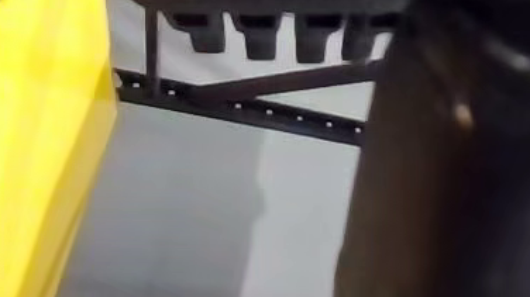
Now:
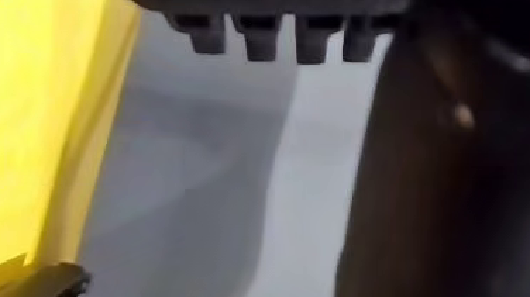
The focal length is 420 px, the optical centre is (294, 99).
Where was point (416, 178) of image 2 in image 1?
on the gripper
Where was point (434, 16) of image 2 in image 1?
on the gripper
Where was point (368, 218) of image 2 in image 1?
on the gripper
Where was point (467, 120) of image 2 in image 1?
on the gripper
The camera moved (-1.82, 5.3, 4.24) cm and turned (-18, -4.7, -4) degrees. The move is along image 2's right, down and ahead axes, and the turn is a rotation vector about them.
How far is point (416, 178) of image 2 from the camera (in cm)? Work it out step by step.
Same point in image 1: it moves with the camera, so can't triangulate
Estimated depth ≈ 5.7 cm
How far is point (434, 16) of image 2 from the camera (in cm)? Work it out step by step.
Same point in image 1: it moves with the camera, so can't triangulate
Estimated depth ≈ 5.4 cm
